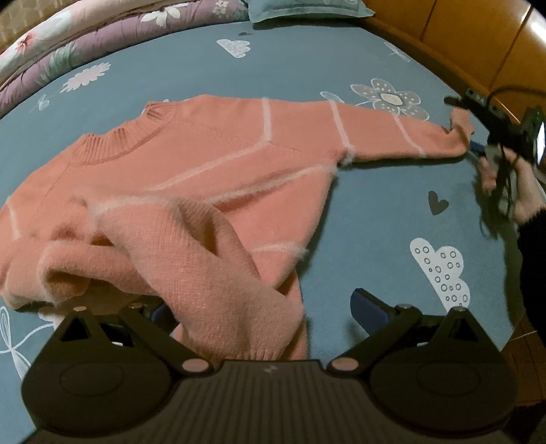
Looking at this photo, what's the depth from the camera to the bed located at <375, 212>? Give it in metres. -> 0.267 m.
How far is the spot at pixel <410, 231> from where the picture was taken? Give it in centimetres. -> 25.9 cm.
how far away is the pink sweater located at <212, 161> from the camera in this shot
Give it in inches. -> 10.9 in.
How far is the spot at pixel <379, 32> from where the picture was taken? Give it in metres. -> 0.586 m.
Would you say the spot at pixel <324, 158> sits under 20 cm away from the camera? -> No.
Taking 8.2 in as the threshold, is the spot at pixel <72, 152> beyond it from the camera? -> Yes.
